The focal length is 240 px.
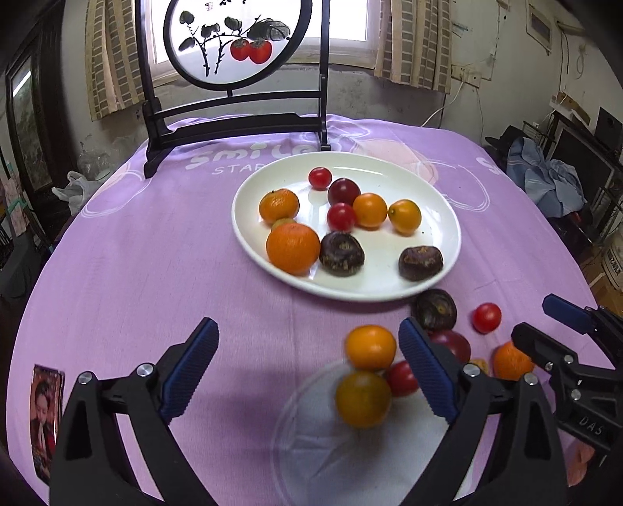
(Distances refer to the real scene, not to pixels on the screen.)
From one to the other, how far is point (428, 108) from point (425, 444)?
123.4 centimetres

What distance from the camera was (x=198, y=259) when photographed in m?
0.234

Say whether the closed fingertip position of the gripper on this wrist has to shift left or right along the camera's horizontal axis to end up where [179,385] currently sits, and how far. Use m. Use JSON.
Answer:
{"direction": "left", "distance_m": 0.046}

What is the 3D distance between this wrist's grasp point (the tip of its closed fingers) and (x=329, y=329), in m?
0.066

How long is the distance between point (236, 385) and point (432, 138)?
591mm

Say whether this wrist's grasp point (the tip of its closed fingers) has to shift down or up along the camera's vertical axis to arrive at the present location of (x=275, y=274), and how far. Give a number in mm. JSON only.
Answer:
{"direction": "up", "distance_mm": 21}

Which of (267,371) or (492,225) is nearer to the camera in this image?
(267,371)

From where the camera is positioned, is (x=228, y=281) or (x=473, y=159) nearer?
(x=228, y=281)

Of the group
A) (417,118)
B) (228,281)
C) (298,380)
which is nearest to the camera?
(298,380)

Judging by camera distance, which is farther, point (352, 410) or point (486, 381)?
point (352, 410)

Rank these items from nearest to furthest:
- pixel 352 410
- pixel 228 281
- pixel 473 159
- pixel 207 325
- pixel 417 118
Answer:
pixel 207 325
pixel 352 410
pixel 228 281
pixel 473 159
pixel 417 118

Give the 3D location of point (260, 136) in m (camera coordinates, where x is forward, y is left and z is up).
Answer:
(0.443, 0.097, 0.247)

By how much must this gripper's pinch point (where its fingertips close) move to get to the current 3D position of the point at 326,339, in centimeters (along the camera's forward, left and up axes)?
(5.2, -1.5, -3.2)

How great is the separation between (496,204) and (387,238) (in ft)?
0.829

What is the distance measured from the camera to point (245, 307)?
0.200m

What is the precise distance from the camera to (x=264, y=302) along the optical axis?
20.4cm

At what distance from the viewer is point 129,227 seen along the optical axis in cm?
26.5

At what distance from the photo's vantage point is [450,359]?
0.074 metres

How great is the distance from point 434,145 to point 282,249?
453 mm

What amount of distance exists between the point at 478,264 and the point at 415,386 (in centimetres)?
18.1

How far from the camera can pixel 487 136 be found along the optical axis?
3.037ft

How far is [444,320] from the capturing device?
0.561 feet

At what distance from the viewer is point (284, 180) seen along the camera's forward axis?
0.310m

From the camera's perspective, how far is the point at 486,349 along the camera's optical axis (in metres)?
0.168

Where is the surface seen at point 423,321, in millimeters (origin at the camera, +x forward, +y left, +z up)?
(175, -94, -53)

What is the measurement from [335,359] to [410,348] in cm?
8.7

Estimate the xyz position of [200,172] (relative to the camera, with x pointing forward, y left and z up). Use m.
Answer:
(0.350, 0.178, 0.139)
